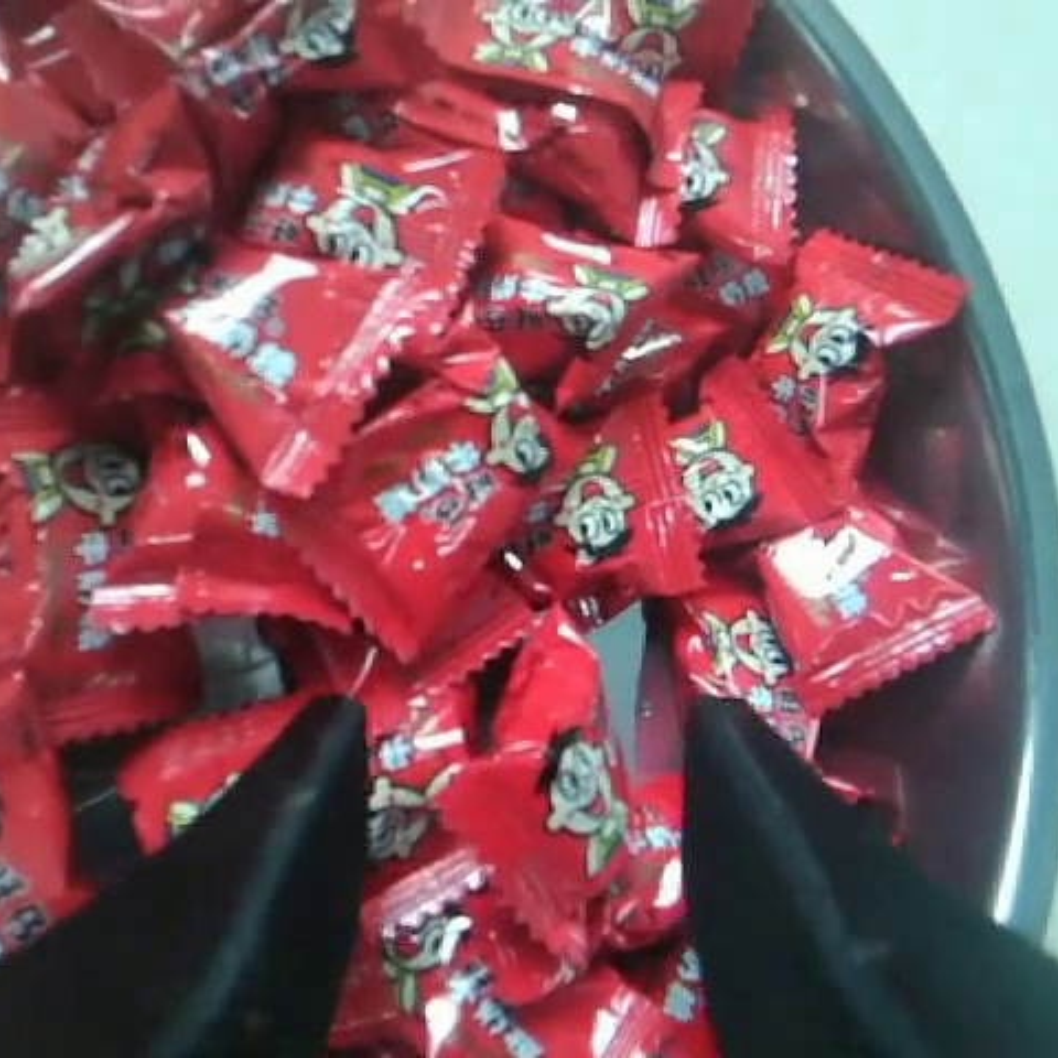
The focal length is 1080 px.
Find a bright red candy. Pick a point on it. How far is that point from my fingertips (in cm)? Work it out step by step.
Where the fingertips would meet: pixel (530, 769), depth ≈ 12.0 cm
Bright red candy: pixel (860, 298), depth ≈ 16.4 cm
Ahead = object depth − fingertip depth = 16.4 − 12.0 = 4.4 cm
Right of the fingertips ≈ 4.9 cm
Down from the fingertips ≈ -5.9 cm
Straight-line distance = √(ahead² + right² + down²) = √(4.4² + 4.9² + (-5.9)²) = 8.8 cm
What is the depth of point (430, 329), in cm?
13.8
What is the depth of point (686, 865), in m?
0.118
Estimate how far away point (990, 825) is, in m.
0.149
